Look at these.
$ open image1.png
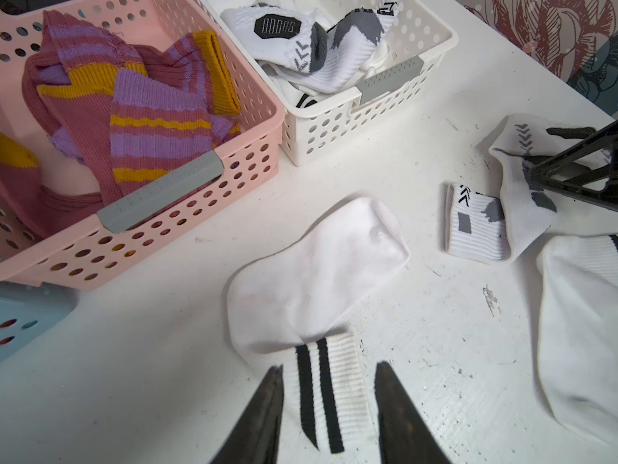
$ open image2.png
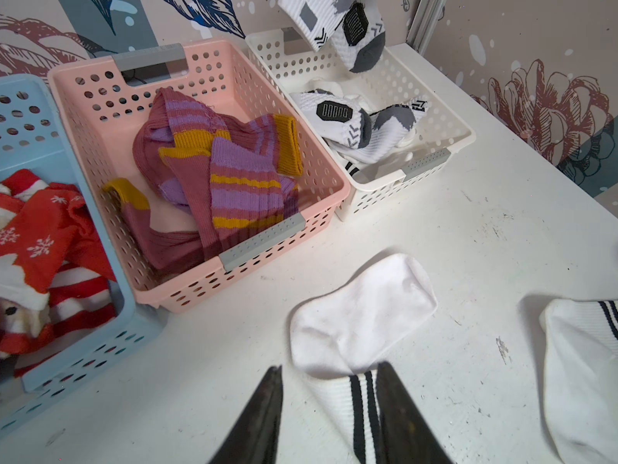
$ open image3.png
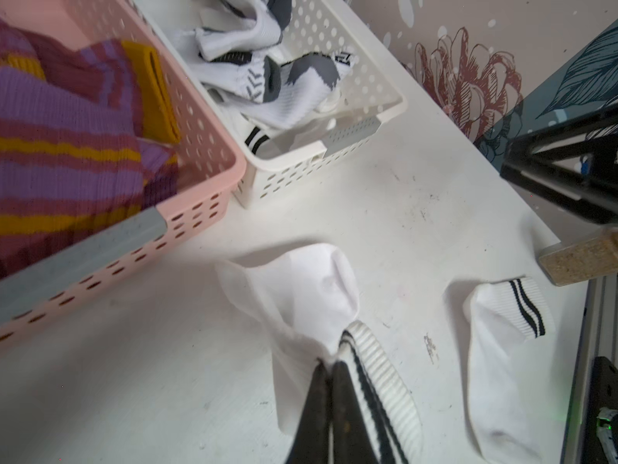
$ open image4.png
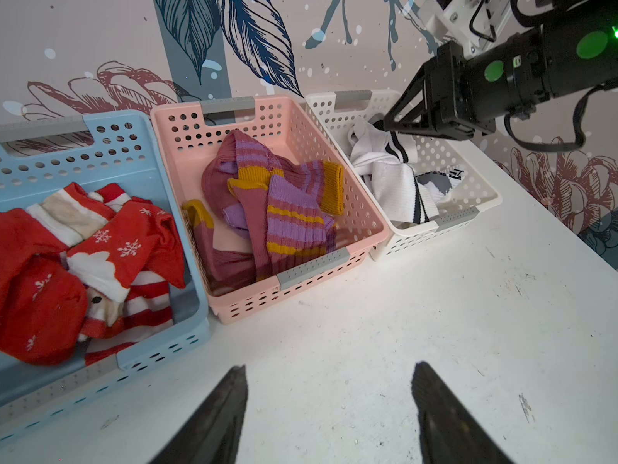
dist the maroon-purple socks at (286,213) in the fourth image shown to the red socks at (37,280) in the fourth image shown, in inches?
10.2
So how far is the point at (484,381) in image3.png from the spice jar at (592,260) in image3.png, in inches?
9.4
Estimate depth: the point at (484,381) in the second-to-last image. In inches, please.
10.3
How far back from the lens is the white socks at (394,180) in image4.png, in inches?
13.6
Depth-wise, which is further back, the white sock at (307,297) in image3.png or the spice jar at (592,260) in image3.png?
spice jar
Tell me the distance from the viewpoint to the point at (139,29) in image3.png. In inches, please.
8.0
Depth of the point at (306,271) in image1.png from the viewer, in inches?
9.6
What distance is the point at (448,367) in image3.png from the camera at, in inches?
10.4
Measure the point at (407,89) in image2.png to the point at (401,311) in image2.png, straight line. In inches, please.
12.5
